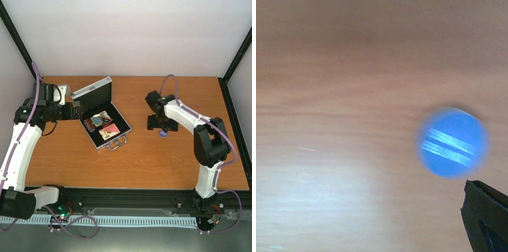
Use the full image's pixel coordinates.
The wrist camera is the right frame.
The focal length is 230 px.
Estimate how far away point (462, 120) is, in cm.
15.8
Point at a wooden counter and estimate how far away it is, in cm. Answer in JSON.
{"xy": [312, 59], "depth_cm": 14.8}
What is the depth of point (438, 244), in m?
0.19
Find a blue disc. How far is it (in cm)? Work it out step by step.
Position in the image: (453, 143)
Edges: (439, 174), (465, 112)
Apparent size = √((465 - 439)² + (174 - 112)²) = 67 px
Real size ≈ 4.8 cm
Distance from the camera = focal length · real size / apparent size = 230 · 4.8 / 67 = 16.5 cm
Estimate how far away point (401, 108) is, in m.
0.16
